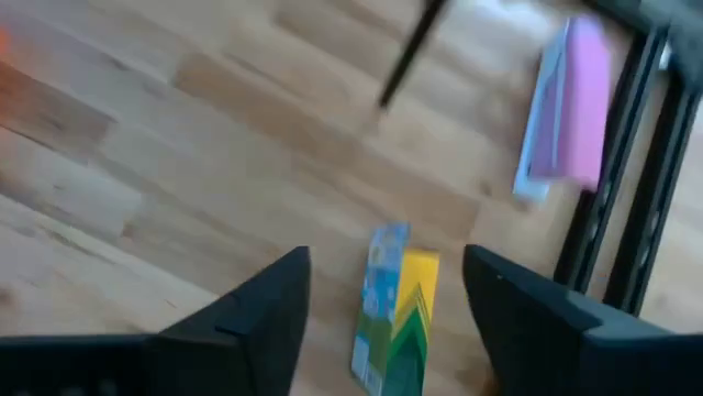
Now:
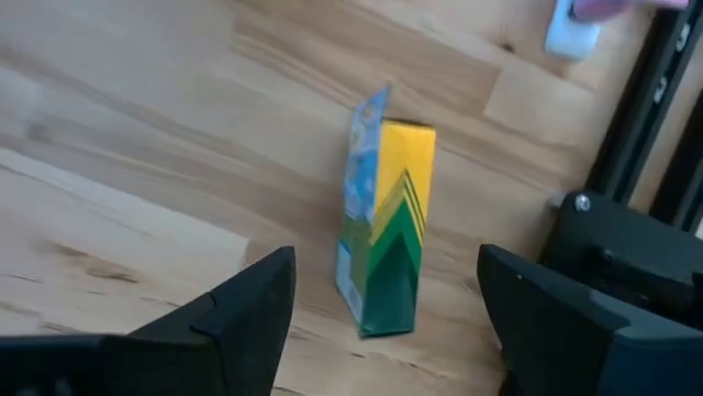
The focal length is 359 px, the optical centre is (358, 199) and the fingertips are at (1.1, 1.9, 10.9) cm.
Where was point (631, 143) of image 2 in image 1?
[576, 268]
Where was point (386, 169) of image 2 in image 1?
[404, 284]
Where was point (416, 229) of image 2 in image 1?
[424, 329]
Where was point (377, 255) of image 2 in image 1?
[396, 346]
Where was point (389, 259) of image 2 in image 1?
[404, 351]
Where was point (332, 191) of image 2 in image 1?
[350, 290]
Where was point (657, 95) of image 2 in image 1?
[591, 235]
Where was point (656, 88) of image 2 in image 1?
[590, 230]
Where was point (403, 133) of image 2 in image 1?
[418, 257]
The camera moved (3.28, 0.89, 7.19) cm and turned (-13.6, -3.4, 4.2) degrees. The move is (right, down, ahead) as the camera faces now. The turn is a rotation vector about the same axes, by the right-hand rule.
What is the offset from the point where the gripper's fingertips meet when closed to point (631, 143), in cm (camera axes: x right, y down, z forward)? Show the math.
Same point in image 1: (576, 268)
Lens distortion: small
With the camera's turn undone = (576, 268) rotated by (13.6, 3.4, -4.2) degrees = (605, 166)
Disparity in x = 605 − 631 = -26 px
Pixels from centre = 605 − 358 = 247 px
Depth = (focal length × move right − pixels from centre × move ahead) ÷ disparity = (359 × 3.28 − 247 × 7.19) ÷ (-26) = (1177.52 − 1775.93) ÷ (-26) = -598.41 ÷ (-26) = 23.0 cm
Right of the camera ≈ 17.6 cm
Down from the camera ≈ -3.7 cm
Offset = (right, down, depth) − fingertips = (17.6, -3.7, 23.0) − (1.1, 1.9, 10.9) = (16.5, -5.6, 12.1) cm
Is that point where the fingertips would close? no
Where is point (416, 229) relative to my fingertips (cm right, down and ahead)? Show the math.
Same point in image 1: (424, 329)
Lens distortion: small
With the camera's turn undone = (424, 329) rotated by (13.6, 3.4, -4.2) degrees = (448, 234)
Disparity in x = 448 − 416 = 32 px
Pixels from centre = 448 − 358 = 90 px
Depth = (focal length × move right − pixels from centre × move ahead) ÷ disparity = (359 × 3.28 − 90 × 7.19) ÷ 32 = (1177.52 − 647.1) ÷ 32 = 530.42 ÷ 32 = 16.6 cm
Right of the camera = (x − centre x) × depth ÷ focal length = (416 − 358) × 16.6 ÷ 359 = 2.7 cm
Down from the camera = (y − centre y) × depth ÷ focal length = (229 − 199) × 16.6 ÷ 359 = 1.4 cm
Offset = (right, down, depth) − fingertips = (2.7, 1.4, 16.6) − (1.1, 1.9, 10.9) = (1.6, -0.5, 5.7) cm
Is that point where the fingertips would close? no
